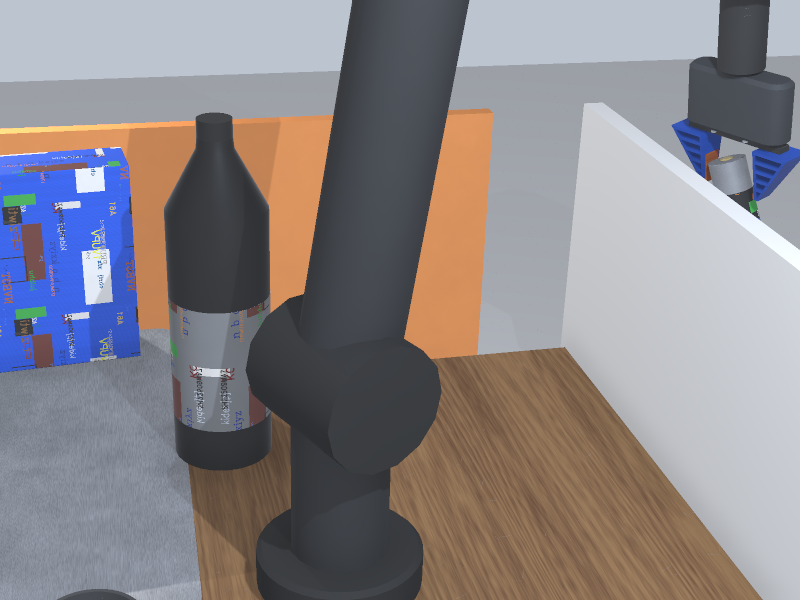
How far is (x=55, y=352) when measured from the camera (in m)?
1.29

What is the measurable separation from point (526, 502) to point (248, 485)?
9.54 inches

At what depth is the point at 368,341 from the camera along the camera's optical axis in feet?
2.88

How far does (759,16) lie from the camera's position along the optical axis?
103.8cm

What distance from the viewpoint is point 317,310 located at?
878 millimetres

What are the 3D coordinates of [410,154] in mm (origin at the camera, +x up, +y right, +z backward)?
(95, 7, -837)

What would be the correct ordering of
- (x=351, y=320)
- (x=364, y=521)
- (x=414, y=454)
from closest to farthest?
1. (x=351, y=320)
2. (x=364, y=521)
3. (x=414, y=454)

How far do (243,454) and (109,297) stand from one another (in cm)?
25.7

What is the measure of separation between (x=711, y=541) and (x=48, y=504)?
1.827 feet

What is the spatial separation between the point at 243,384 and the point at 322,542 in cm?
20.8

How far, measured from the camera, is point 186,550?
1.03m

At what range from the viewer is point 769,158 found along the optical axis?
1071 millimetres

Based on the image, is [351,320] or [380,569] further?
[380,569]

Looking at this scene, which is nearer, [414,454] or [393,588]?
[393,588]

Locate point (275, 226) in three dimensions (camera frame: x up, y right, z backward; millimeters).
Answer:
(93, -157, -1608)

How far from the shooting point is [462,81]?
560.1cm

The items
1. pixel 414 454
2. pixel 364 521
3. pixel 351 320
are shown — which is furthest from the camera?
pixel 414 454

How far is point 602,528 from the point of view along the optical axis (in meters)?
1.07

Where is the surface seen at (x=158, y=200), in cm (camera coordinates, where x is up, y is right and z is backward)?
(12.1, -29.5, -155.6)

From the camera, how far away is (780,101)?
1.05 meters

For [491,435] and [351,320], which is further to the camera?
[491,435]

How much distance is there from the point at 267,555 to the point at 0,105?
445.9 cm

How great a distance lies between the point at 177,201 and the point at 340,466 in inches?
10.99
